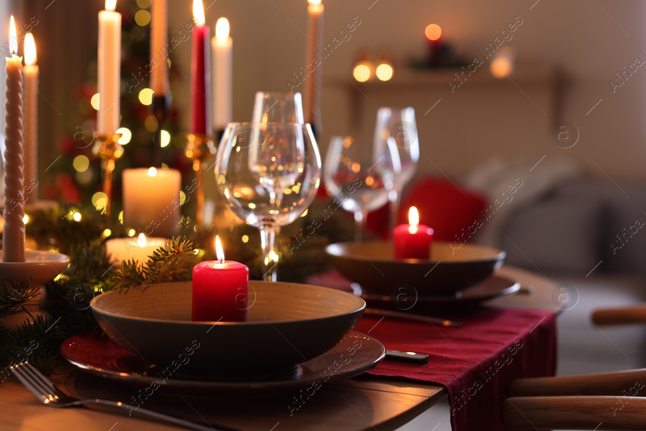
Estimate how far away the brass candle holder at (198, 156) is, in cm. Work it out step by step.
Opposite edges: (212, 141), (197, 224)
Actual size ~ 9.8 cm
Size in the image = sqrt((212 - 197)**2 + (224 - 141)**2) = 84 px
Focal length ~ 1530 px
Distance = focal length * actual size / size in the image = 1530 * 9.8 / 84 = 178.5 cm
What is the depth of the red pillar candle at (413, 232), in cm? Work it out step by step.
Opposite edges: (413, 206), (413, 258)
Actual size ~ 6.0 cm
Size in the image = 258 - 206 = 52 px
Distance = focal length * actual size / size in the image = 1530 * 6.0 / 52 = 176.5 cm
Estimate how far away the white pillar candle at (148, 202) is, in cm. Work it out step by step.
Opposite edges: (152, 167), (152, 236)
Actual size ~ 7.5 cm
Size in the image = 236 - 167 = 69 px
Distance = focal length * actual size / size in the image = 1530 * 7.5 / 69 = 166.3 cm
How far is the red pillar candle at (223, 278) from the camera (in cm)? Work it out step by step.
Opposite edges: (218, 236), (218, 321)
Actual size ~ 7.8 cm
Size in the image = 321 - 236 = 85 px
Distance = focal length * actual size / size in the image = 1530 * 7.8 / 85 = 140.4 cm
